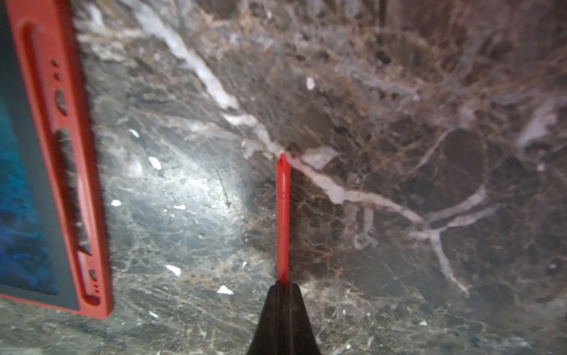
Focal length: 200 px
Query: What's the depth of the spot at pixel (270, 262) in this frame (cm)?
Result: 9.8 cm
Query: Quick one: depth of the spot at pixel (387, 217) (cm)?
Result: 8.5 cm
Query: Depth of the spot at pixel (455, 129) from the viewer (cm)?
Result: 7.1 cm
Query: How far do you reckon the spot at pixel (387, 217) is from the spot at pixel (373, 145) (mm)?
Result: 31 mm
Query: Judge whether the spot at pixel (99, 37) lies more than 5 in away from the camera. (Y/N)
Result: N
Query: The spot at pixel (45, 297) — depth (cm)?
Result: 10.8 cm
